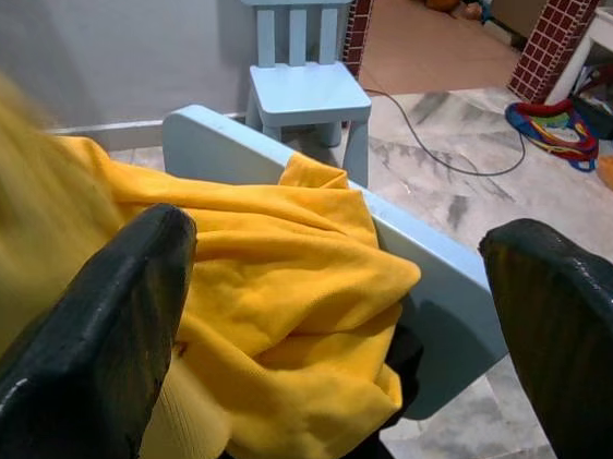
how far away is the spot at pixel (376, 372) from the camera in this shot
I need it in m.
0.241 m

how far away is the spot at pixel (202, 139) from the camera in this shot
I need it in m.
0.409 m

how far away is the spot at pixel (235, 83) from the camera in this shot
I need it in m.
1.293 m

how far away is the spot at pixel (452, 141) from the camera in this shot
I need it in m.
1.514 m

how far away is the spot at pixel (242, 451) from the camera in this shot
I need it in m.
0.221 m

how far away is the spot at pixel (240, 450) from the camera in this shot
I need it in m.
0.221 m

